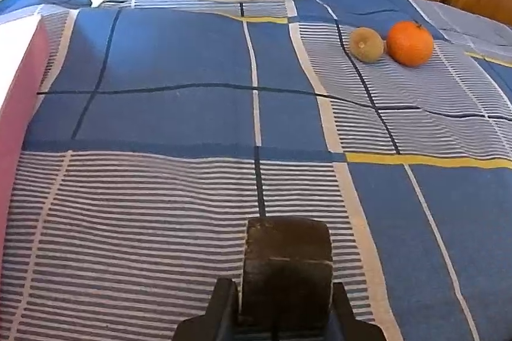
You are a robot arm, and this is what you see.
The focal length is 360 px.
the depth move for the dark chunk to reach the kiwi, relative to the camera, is farther
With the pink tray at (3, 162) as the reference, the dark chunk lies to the right in the picture.
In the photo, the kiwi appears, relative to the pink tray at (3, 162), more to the right.
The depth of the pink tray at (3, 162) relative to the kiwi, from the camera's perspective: closer.
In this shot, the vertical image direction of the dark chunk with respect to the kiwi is down.
